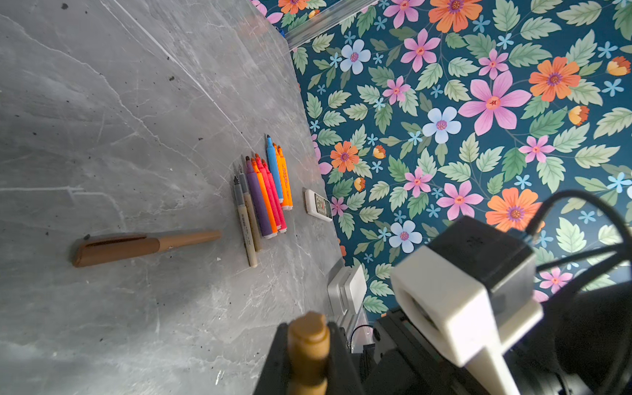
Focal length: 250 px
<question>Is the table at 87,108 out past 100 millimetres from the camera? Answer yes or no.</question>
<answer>Yes.</answer>
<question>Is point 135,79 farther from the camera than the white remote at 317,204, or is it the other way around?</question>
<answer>white remote at 317,204</answer>
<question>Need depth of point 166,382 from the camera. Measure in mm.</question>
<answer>207</answer>
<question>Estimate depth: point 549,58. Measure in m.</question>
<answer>0.566</answer>
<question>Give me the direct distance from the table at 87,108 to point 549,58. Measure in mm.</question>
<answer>834</answer>
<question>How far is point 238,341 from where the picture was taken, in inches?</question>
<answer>11.4</answer>
